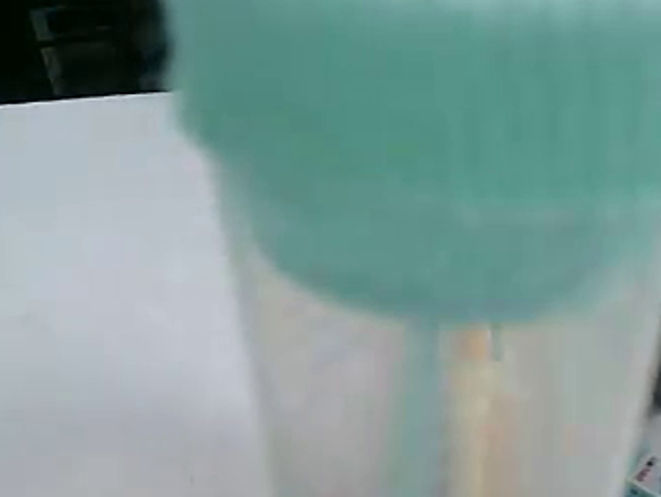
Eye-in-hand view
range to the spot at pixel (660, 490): 25.6 cm
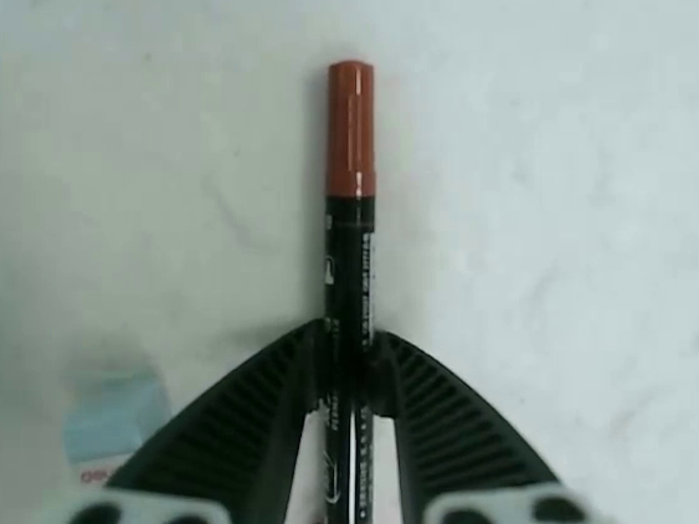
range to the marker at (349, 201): 12.2 cm
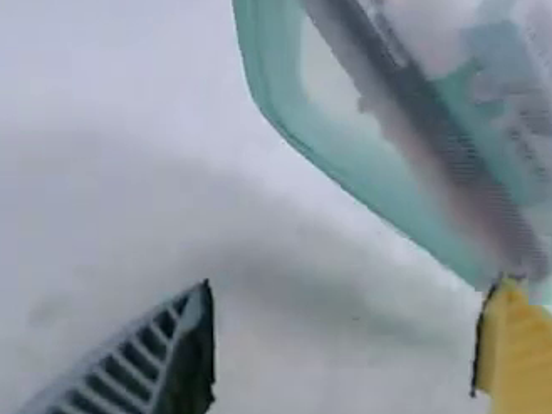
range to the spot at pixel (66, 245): 31.3 cm
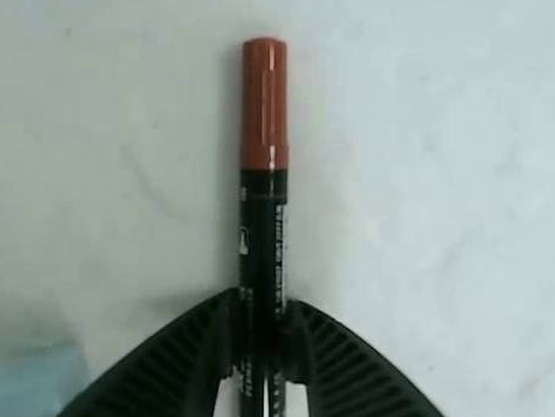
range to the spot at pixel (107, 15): 12.3 cm
